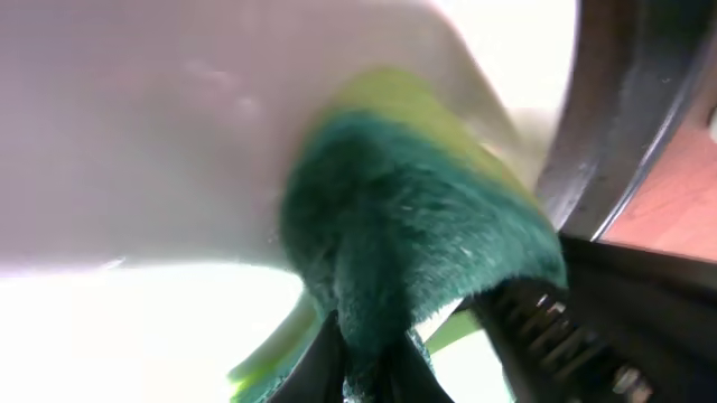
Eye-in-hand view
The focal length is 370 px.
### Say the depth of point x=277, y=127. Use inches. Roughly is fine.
Around 3 in.

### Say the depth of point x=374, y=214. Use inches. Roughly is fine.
Around 3 in.

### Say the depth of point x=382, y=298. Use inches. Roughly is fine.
Around 3 in.

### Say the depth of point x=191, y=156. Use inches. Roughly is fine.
Around 3 in.

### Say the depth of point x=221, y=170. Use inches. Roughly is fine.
Around 3 in.

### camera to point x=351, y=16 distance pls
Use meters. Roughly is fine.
0.06 m from the camera.

